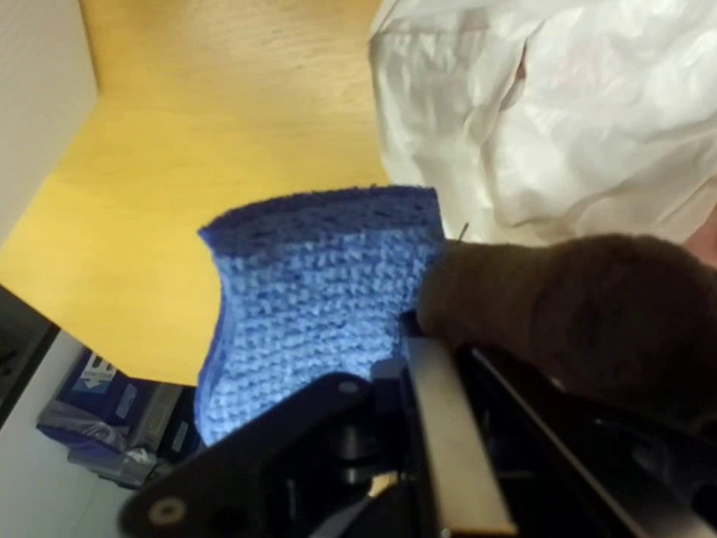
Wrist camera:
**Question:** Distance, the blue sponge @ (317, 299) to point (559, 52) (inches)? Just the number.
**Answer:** 6.6

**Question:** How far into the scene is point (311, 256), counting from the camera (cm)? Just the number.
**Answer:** 15.1

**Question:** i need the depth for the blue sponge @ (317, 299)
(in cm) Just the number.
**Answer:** 15.5

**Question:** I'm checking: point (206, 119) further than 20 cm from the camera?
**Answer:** yep

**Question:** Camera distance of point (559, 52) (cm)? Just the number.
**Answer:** 24.4

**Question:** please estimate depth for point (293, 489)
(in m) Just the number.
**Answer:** 0.096

